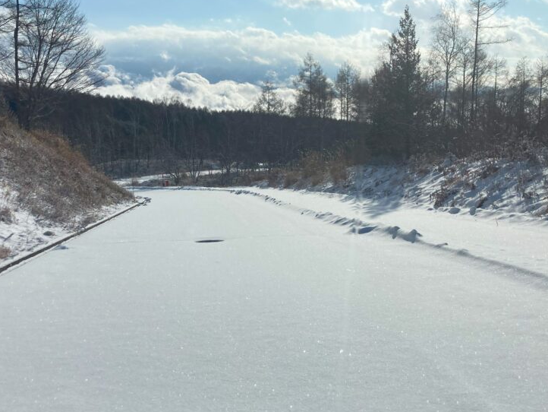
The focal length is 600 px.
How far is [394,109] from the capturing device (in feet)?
99.5

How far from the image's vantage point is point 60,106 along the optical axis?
35666 millimetres

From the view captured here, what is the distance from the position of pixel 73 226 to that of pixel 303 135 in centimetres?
6739

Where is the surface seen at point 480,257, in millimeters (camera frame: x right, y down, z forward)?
(2737, 682, 7926)

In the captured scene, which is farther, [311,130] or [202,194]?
[311,130]

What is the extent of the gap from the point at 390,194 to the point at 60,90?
57.3 feet

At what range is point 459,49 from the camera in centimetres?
4256

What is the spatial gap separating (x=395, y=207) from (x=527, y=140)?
4160 mm

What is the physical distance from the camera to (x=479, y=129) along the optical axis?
960 inches

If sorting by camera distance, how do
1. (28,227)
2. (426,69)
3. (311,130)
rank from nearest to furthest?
(28,227)
(426,69)
(311,130)

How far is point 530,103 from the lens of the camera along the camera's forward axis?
3392cm

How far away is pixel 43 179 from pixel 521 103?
25.4 metres

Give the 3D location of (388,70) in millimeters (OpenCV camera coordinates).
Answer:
(5958, -7052, 31621)

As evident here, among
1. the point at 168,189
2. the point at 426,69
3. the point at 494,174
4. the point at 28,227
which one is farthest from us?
the point at 168,189

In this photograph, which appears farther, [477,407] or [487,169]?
[487,169]

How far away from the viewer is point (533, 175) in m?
15.0

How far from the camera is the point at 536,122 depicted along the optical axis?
22690mm

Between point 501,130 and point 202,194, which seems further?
point 202,194

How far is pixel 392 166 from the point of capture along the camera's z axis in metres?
28.4

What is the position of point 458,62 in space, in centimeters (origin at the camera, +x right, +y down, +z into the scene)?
(1335, -1031, 4391)

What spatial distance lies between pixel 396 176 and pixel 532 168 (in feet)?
34.2

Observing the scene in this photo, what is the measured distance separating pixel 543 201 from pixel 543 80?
40555 mm

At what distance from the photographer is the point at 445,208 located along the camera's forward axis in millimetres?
16168
